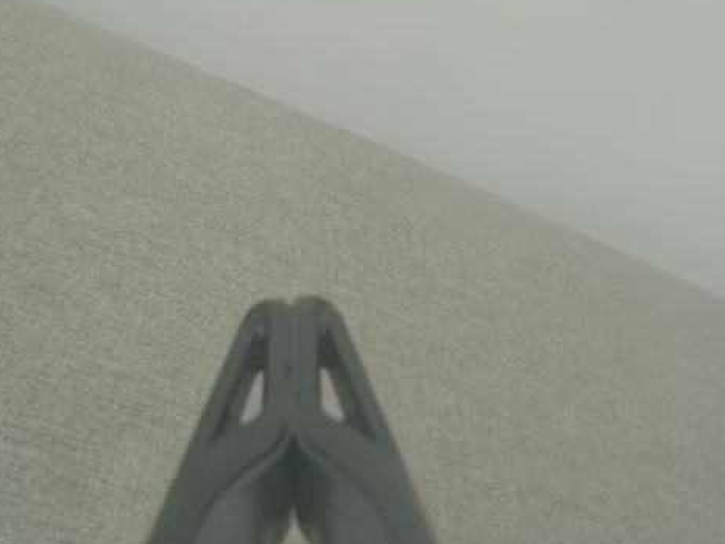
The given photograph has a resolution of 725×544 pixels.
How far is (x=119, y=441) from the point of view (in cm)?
21.9

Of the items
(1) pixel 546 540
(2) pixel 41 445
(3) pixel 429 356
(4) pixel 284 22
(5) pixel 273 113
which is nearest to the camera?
(2) pixel 41 445

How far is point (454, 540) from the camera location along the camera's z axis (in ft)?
0.814

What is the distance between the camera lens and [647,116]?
0.661 metres

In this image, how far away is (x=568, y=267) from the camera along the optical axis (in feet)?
1.438

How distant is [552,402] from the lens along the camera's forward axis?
0.326 meters

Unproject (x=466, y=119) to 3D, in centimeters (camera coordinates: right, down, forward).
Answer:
(8.9, -13.3, 66.5)

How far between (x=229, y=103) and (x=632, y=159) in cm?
40.8

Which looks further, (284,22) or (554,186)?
(554,186)

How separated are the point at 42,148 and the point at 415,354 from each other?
173 millimetres

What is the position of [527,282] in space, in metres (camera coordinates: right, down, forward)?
(0.085, 0.005, 0.402)

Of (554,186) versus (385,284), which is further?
(554,186)

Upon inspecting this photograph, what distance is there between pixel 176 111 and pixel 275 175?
63 mm

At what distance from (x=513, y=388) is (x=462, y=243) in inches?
4.00

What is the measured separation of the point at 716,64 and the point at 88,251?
55.5cm

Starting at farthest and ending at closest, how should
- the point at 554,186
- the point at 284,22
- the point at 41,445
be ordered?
the point at 554,186, the point at 284,22, the point at 41,445

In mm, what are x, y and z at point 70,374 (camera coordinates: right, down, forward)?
(-88, 31, 228)

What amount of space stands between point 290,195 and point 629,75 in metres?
0.398

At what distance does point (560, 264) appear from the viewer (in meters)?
0.438

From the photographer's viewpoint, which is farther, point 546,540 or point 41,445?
point 546,540

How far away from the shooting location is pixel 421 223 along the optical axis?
0.400m

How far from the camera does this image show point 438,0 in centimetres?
61.0

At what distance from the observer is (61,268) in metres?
0.259
